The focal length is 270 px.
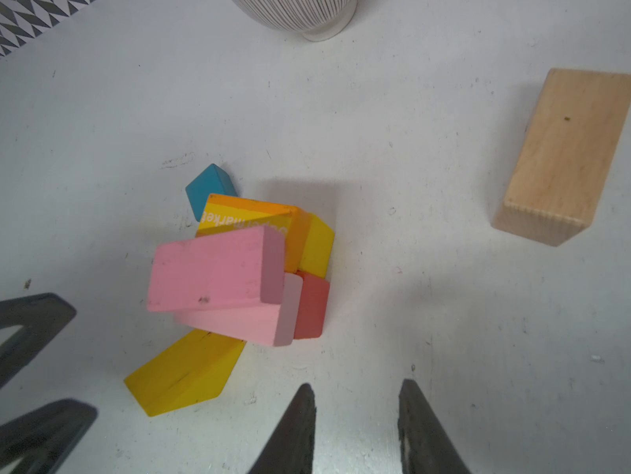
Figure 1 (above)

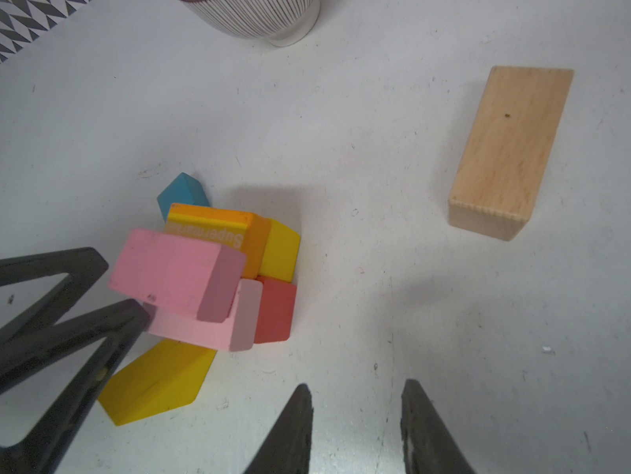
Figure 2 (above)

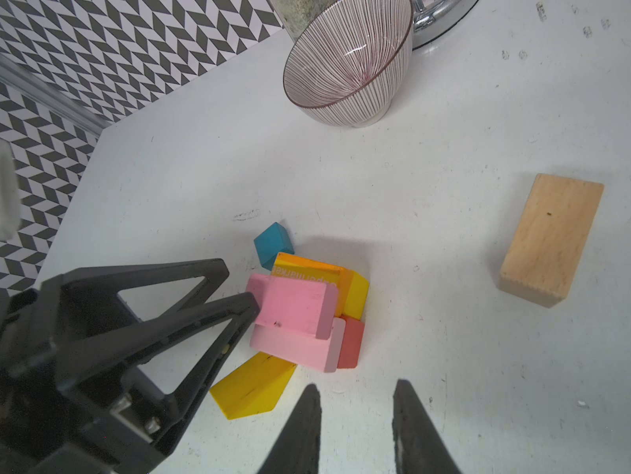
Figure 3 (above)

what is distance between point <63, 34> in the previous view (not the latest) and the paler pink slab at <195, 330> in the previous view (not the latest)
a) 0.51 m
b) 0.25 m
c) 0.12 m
a
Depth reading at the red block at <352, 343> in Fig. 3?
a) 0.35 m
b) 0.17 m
b
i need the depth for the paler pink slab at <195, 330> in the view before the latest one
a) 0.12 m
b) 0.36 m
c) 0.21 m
a
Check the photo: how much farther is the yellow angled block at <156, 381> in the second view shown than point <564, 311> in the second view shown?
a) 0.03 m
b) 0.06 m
b
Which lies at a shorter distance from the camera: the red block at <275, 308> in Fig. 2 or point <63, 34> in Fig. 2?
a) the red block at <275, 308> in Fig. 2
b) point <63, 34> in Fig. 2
a
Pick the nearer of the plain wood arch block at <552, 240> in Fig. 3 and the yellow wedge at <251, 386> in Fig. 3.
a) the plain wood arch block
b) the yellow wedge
a
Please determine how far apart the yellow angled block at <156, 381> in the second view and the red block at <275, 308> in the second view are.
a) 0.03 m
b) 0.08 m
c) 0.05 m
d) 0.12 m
b
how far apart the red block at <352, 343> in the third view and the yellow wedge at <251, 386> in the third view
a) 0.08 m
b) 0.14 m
a
